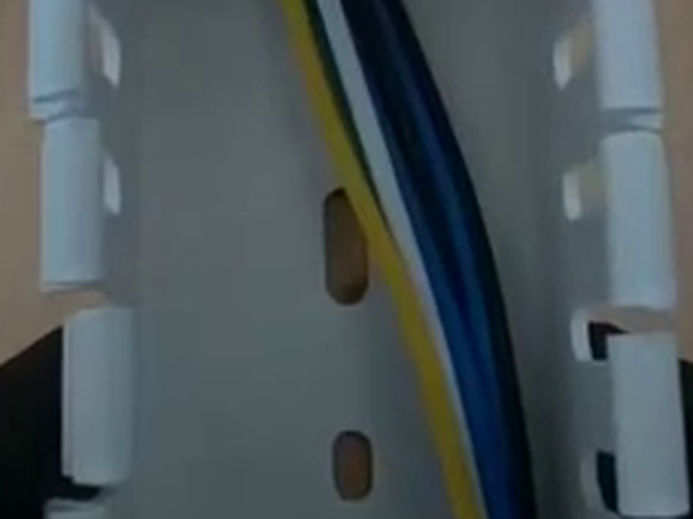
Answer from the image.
Q: When you look at this picture and think about how far things are from the camera, which would you say is nearer, the surface at (348, 22) or the surface at (89, 50)?
A: the surface at (89, 50)
Q: Work out how far the surface at (92, 31) is from the camera's viewpoint.
A: roughly 7.8 cm
Q: Tell me if the surface at (624, 374) is nearer to the camera than 3 cm. Return a boolean.
A: false
Q: Work out how far the surface at (341, 153) is from the camera's viewpoint.
A: roughly 10.0 cm
Q: Estimate how far from the lens the surface at (454, 289) is.
A: roughly 9.9 cm
Q: quick q: the surface at (475, 22) under 20 cm from the cam? Return a boolean.
A: true
